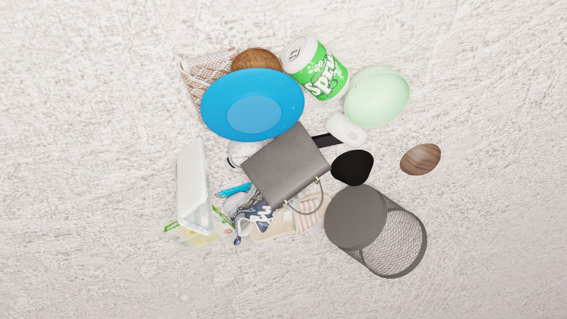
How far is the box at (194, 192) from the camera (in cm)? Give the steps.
Edge pixels: (198, 136), (205, 235)
Physical size parallel to the image plane ≈ 23.0 cm
Apparent size = √((205 - 198)² + (235 - 136)²) = 99 px
Focal length ≈ 410 px
Depth = focal length · physical size / apparent size = 410 · 23.0 / 99 = 95.3 cm
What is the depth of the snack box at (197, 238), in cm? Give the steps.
Edge pixels: (174, 241), (228, 218)
Physical size parallel to the image plane ≈ 17.2 cm
Apparent size = √((228 - 174)² + (241 - 218)²) = 59 px
Depth = focal length · physical size / apparent size = 410 · 17.2 / 59 = 119.5 cm
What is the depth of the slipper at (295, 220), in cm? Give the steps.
Edge pixels: (252, 240), (331, 198)
Physical size parallel to the image plane ≈ 25.7 cm
Apparent size = √((331 - 252)² + (240 - 198)²) = 89 px
Depth = focal length · physical size / apparent size = 410 · 25.7 / 89 = 118.4 cm
